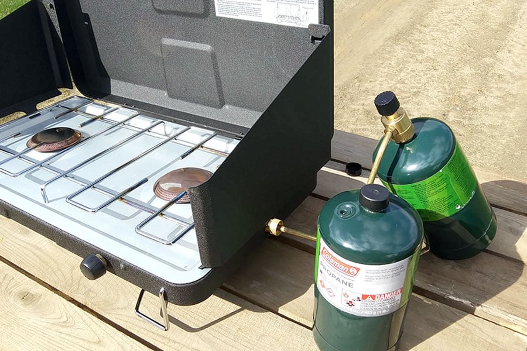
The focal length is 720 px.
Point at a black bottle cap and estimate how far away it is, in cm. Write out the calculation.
Pixel: (374, 197)
Opposite edges: (360, 194), (389, 200)
Apparent span = sqrt((389 - 360)**2 + (200 - 194)**2) = 30 px
Real span ~ 2.8 cm
Distance from the camera = focal length * real span / apparent span = 720 * 2.8 / 30 = 67.2 cm
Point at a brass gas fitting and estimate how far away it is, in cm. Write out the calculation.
Pixel: (399, 126)
Opposite edges: (390, 114), (409, 139)
Apparent span = sqrt((409 - 390)**2 + (139 - 114)**2) = 31 px
Real span ~ 3.5 cm
Distance from the camera = focal length * real span / apparent span = 720 * 3.5 / 31 = 81.3 cm
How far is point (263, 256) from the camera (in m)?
0.930
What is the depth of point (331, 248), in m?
0.707
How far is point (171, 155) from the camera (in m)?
1.025
